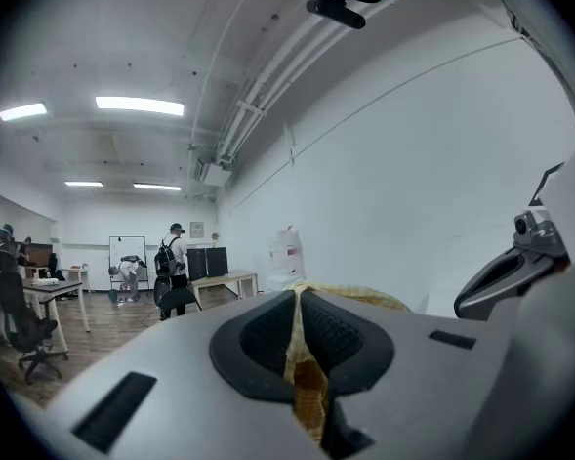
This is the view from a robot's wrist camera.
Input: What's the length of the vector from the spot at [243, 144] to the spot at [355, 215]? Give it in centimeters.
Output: Just about 310.7 centimeters.
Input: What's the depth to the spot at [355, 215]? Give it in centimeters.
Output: Estimated at 106.5 centimeters.
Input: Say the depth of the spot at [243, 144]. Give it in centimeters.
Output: The depth is 301.8 centimeters.
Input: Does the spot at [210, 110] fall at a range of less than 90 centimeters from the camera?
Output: No
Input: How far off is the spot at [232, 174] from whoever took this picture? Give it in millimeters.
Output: The camera is 3585 millimeters from the spot at [232, 174].
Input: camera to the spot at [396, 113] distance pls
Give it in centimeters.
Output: The camera is 70.9 centimeters from the spot at [396, 113].
